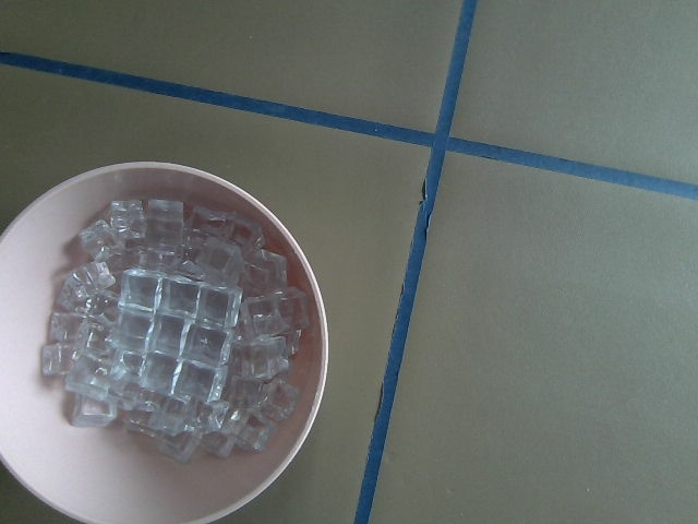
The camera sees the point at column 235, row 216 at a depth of 319 millimetres.
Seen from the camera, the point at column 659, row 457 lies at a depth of 355 millimetres.
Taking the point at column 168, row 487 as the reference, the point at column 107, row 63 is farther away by 66 millimetres.
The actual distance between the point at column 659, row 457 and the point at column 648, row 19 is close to 313 millimetres.
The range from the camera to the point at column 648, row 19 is 360 millimetres.
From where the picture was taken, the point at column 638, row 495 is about 355 millimetres away.
